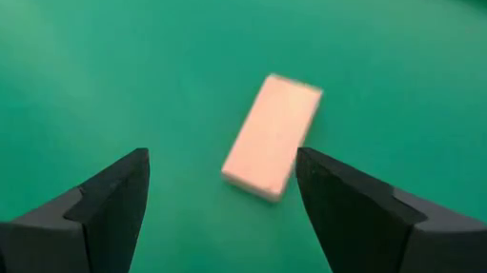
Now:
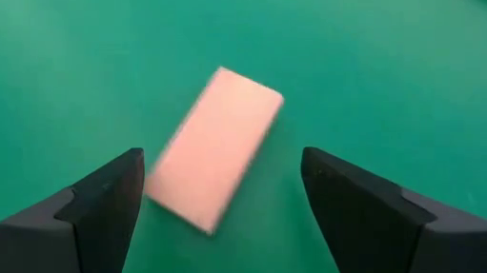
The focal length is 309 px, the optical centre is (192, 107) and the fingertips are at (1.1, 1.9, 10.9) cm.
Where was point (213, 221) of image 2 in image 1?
[281, 188]
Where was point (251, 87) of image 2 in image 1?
[295, 89]
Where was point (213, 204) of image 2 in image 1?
[276, 177]
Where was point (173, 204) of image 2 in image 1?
[244, 179]
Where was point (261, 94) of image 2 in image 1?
[302, 95]
